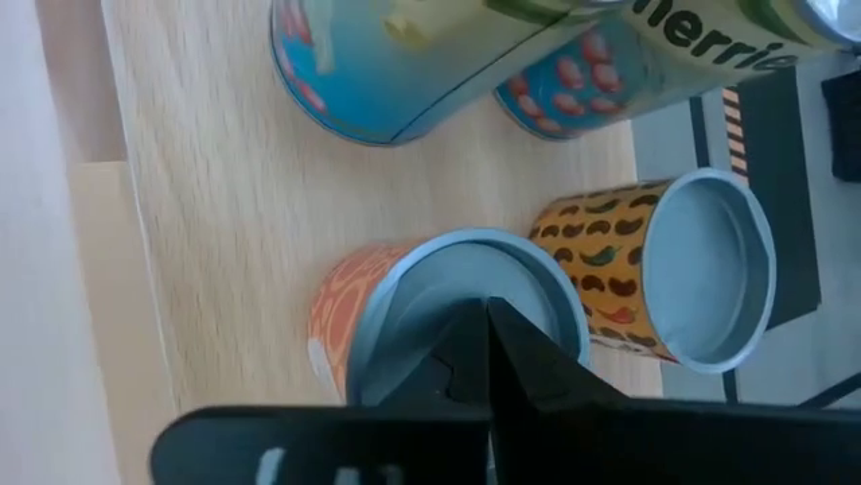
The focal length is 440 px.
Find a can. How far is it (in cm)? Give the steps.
Position in the image: (659, 244)
Endpoints: (640, 183), (677, 361)
Span in pixels = sqrt((677 - 640)^2 + (361 - 183)^2) = 182 px
Real span: about 5.6 cm
Distance from the camera = focal length * real span / span in pixels = 440 * 5.6 / 182 = 13.5 cm
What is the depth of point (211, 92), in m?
0.13
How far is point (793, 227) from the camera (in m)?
1.92
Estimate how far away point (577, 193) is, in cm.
19.0
